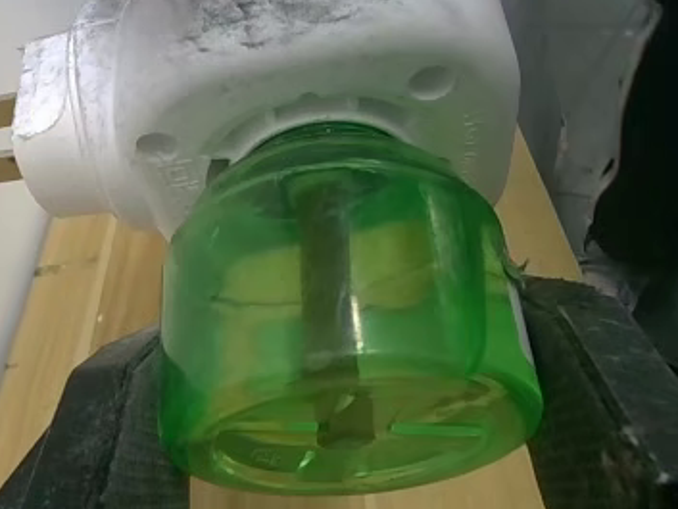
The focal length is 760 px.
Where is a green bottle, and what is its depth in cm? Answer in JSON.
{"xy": [346, 339], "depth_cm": 7.0}
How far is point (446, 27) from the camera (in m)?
0.084
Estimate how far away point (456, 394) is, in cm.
7.5
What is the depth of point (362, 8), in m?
0.083
